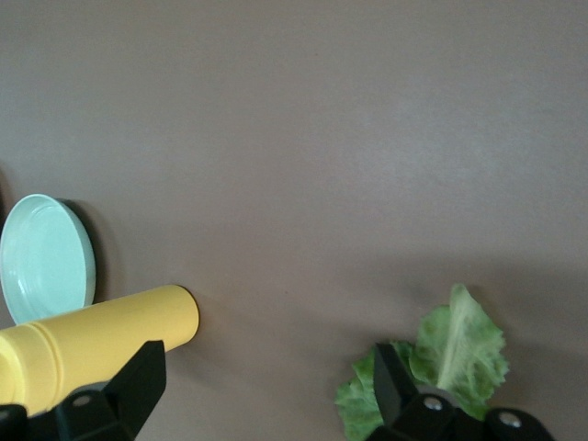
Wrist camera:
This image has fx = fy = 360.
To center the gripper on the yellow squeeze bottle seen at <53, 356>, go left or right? Left.
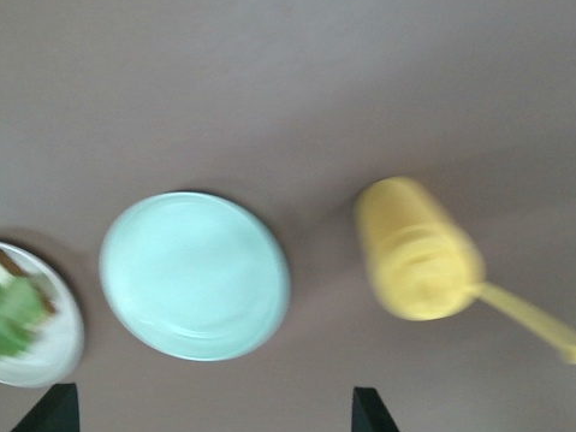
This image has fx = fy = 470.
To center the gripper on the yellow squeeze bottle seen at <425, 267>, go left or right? Right.
